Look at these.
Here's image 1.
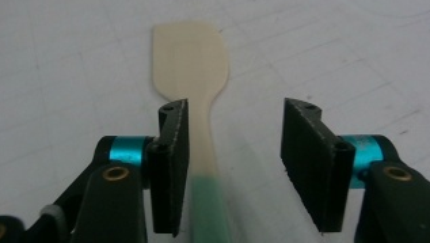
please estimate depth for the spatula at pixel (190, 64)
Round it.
16 cm.

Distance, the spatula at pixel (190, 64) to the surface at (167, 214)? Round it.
10 cm.

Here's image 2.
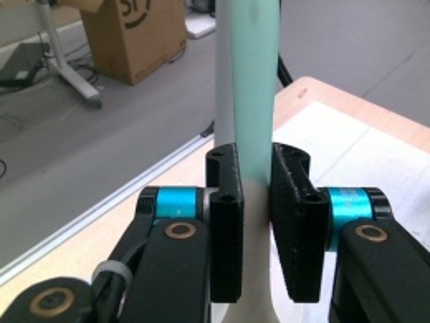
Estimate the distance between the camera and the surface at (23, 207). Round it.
140 cm.

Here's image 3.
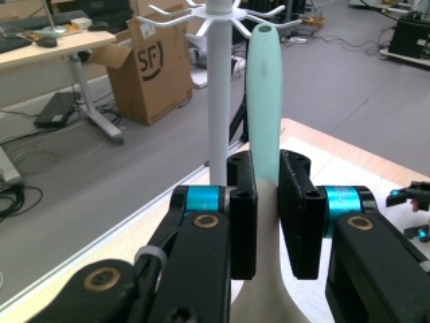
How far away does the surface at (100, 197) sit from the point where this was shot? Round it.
156 cm.

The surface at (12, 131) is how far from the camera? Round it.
204 cm.

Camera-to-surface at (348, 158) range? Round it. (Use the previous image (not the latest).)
65 cm.

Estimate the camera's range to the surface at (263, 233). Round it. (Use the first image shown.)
11 cm.

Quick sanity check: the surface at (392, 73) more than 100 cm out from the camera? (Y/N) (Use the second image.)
Y.

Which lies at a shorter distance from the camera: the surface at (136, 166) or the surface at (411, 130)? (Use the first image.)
The surface at (136, 166).

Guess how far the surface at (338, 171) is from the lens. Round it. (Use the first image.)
7 cm.

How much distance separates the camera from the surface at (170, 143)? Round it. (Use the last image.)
190 cm.

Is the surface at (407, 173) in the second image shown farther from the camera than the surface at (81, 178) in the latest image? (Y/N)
N.

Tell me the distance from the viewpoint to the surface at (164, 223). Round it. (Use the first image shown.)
8 cm.

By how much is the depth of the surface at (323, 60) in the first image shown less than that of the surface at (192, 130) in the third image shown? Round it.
186 cm.

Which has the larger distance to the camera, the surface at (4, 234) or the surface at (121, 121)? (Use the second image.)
The surface at (121, 121).

